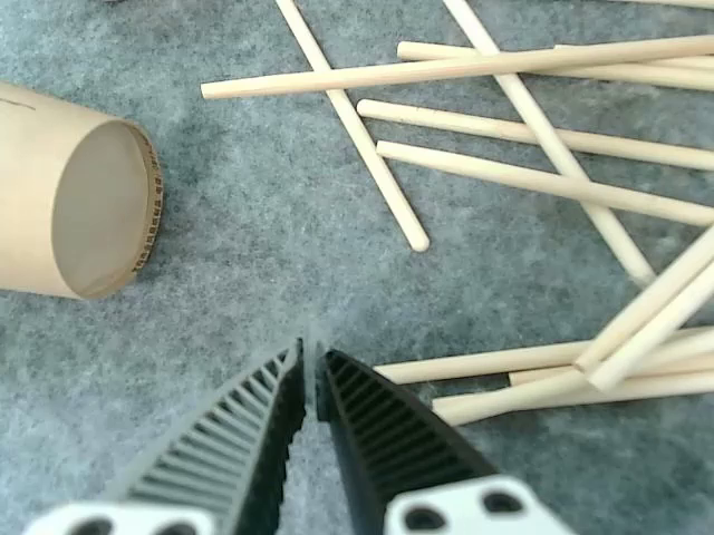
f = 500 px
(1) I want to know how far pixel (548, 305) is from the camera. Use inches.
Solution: approx. 5.5 inches
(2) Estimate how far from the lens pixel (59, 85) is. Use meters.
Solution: approx. 0.192 meters
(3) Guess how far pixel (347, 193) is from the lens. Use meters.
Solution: approx. 0.158 meters
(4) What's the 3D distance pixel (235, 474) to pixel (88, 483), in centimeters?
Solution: approx. 9.7 centimeters
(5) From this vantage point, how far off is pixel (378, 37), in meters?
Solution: approx. 0.168 meters
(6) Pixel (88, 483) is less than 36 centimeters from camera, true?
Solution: yes
